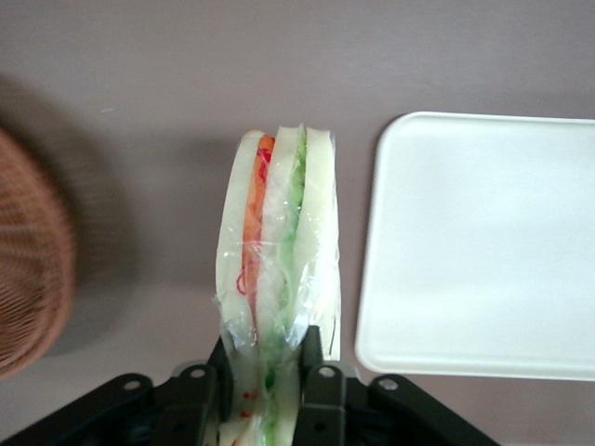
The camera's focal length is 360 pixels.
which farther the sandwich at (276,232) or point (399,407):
The sandwich at (276,232)
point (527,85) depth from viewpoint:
296 mm
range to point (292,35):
288 mm
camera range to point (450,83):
297 mm
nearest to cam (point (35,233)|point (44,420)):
Point (44,420)
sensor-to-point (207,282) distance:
366 mm
